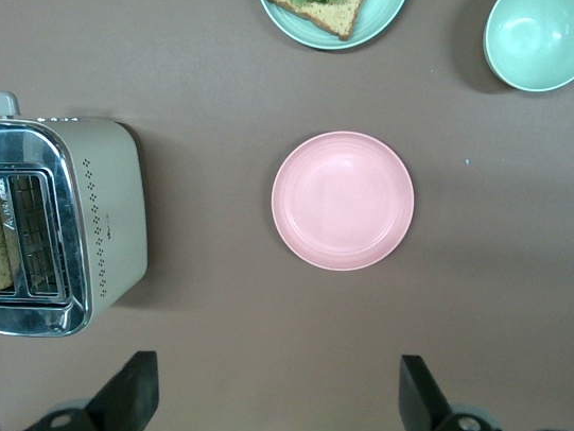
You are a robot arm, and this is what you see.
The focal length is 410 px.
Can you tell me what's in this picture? A robot gripper's two dark fingers reach in over a grey-brown surface holding a toaster with bread in it, a pink plate, a mint green bowl and a mint green plate with a piece of topped bread.
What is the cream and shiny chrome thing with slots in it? A toaster
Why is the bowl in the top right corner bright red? The bowl in that corner isn't red; it's a mint green colour.
Tell me which of the pink plate at pixel (343, 201) and the spot at pixel (238, 386) sits nearer to the lens. The pink plate at pixel (343, 201)
Based on this photo, what's the distance between the pink plate at pixel (343, 201) and the spot at pixel (238, 386)? 36.0 centimetres
does the spot at pixel (381, 139) exceed 30 centimetres in distance from the camera
Write 1 for yes and 0 for no. 1
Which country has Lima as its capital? Peru
